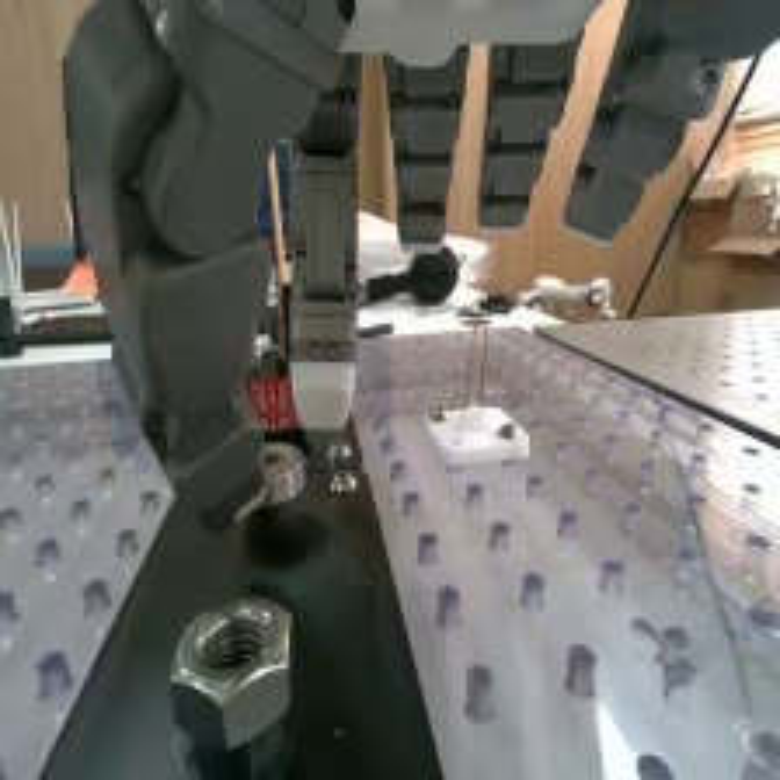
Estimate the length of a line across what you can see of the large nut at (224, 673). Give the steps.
True size ~ 1.8 cm
Edges: (172, 673), (290, 673)
Size in pixels = 290 - 172 = 118 px
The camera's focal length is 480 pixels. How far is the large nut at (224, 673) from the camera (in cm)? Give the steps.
Distance from the camera = focal length * true size / size in pixels = 480 * 1.8 / 118 = 7.3 cm
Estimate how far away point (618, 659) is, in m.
0.110
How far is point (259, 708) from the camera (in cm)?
7.5
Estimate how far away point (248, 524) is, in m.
0.149
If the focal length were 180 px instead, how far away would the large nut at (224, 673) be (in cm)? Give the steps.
Distance from the camera = focal length * true size / size in pixels = 180 * 1.8 / 118 = 2.7 cm
